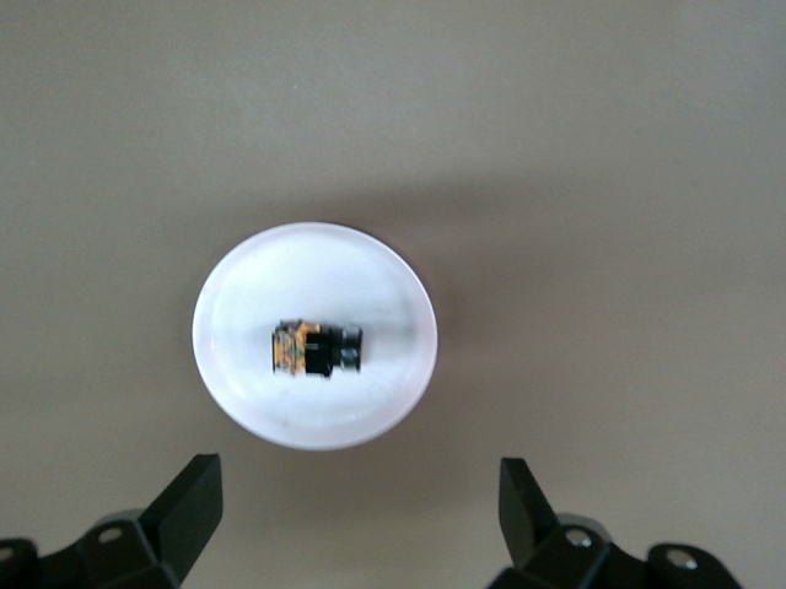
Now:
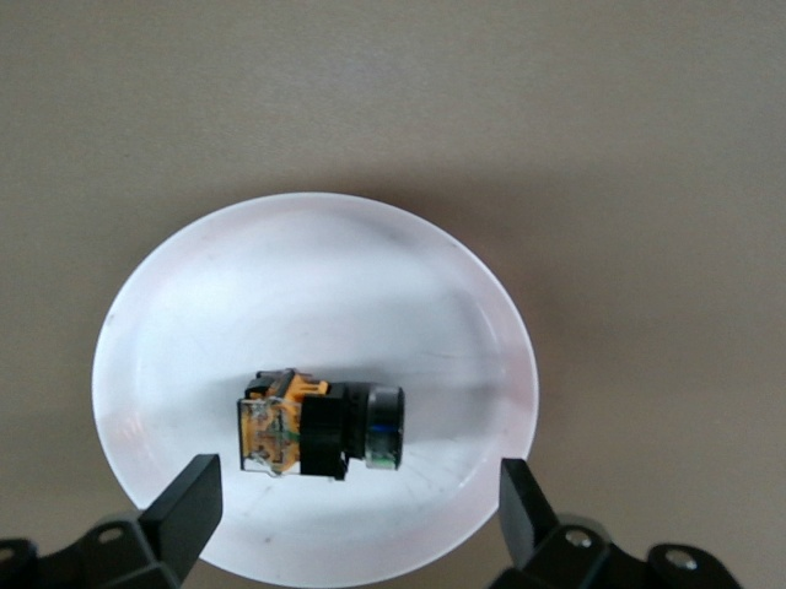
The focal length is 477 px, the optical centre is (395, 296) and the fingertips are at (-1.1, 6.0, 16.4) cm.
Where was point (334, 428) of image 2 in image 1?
[324, 349]
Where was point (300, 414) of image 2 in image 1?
[305, 342]
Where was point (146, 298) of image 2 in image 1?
[221, 280]
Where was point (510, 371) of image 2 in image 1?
[422, 321]
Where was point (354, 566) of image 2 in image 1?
[335, 435]
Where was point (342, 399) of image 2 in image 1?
[328, 334]
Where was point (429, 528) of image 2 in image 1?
[378, 413]
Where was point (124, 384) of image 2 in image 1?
[207, 326]
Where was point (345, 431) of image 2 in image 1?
[329, 351]
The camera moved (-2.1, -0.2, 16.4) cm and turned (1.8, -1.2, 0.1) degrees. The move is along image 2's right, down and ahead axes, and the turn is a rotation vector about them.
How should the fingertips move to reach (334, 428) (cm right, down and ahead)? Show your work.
In image 1: (324, 349)
Lens distortion: small
Corrected for the turn = (324, 349) rotated by (-1.8, 1.2, -0.1) degrees = (334, 364)
Disparity in y = 364 − 428 = -64 px
Pixels from centre = 364 − 296 = 68 px
Depth = (focal length × move down − pixels from centre × move ahead) / disparity = (477 × (-0.2) − 68 × 16.4) / (-64) = (-95.4 − 1115.2) / (-64) = -1210.6 / (-64) = 18.9 cm
Right of the camera = (x − centre x) × depth / focal length = (334 − 395) × 18.9 / 477 = -2.4 cm
Down from the camera = (y − centre y) × depth / focal length = (428 − 296) × 18.9 / 477 = 5.2 cm
Offset = (right, down, depth) − fingertips = (-2.4, 5.2, 18.9) − (-1.1, 6.0, 16.4) = (-1.3, -0.8, 2.5) cm
Would the fingertips close on that exact spot? no
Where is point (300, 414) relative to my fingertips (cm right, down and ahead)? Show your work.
In image 1: (305, 342)
Lens distortion: small
Corrected for the turn = (305, 342) rotated by (-1.8, 1.2, -0.1) degrees = (315, 357)
Disparity in y = 357 − 414 = -57 px
Pixels from centre = 357 − 296 = 61 px
Depth = (focal length × move down − pixels from centre × move ahead) / disparity = (477 × (-0.2) − 61 × 16.4) / (-57) = (-95.4 − 1000.4) / (-57) = -1095.8 / (-57) = 19.2 cm
Right of the camera = (x − centre x) × depth / focal length = (300 − 395) × 19.2 / 477 = -3.8 cm
Down from the camera = (y − centre y) × depth / focal length = (414 − 296) × 19.2 / 477 = 4.7 cm
Offset = (right, down, depth) − fingertips = (-3.8, 4.7, 19.2) − (-1.1, 6.0, 16.4) = (-2.7, -1.3, 2.8) cm
Would the fingertips close on that exact spot? no
